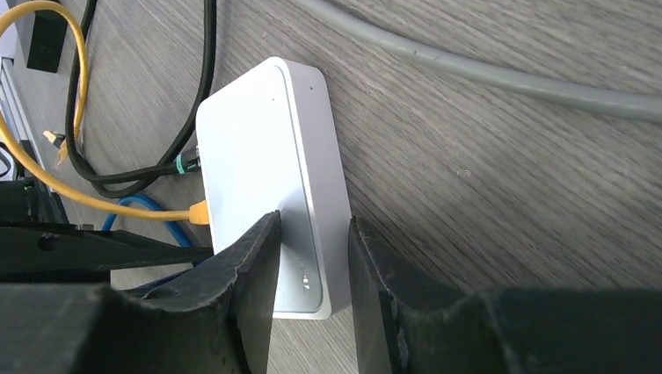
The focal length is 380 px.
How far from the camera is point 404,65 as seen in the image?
0.138 m

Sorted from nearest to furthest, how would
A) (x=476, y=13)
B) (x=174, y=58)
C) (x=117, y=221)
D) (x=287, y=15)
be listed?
(x=476, y=13), (x=287, y=15), (x=174, y=58), (x=117, y=221)

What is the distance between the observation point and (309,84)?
15.1 centimetres

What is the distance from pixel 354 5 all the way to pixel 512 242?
10.6 centimetres

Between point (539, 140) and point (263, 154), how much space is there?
0.098 m

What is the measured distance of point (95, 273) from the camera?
0.195 m

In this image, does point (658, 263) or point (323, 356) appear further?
point (323, 356)

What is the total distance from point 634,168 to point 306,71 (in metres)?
0.110

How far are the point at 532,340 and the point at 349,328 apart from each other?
13.7 cm

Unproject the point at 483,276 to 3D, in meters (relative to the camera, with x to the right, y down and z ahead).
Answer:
(0.049, 0.029, 0.124)

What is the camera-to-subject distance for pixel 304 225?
0.142 meters

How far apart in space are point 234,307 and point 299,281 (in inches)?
2.99

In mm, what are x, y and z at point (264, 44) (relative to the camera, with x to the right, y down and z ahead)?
(-33, -71, 186)

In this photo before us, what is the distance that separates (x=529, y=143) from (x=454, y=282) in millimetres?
51

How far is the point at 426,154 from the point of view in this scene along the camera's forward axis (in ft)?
0.440

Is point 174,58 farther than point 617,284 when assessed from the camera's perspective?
Yes

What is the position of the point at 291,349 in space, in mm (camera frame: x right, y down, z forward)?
(-19, 79, 184)

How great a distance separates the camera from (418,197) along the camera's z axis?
137mm

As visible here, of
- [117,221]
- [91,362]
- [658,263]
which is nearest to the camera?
[91,362]

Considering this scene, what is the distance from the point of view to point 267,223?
0.431ft

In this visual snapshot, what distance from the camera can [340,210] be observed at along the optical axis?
15.1cm

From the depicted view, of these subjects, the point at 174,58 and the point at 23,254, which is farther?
the point at 174,58

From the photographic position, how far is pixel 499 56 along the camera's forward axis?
117mm
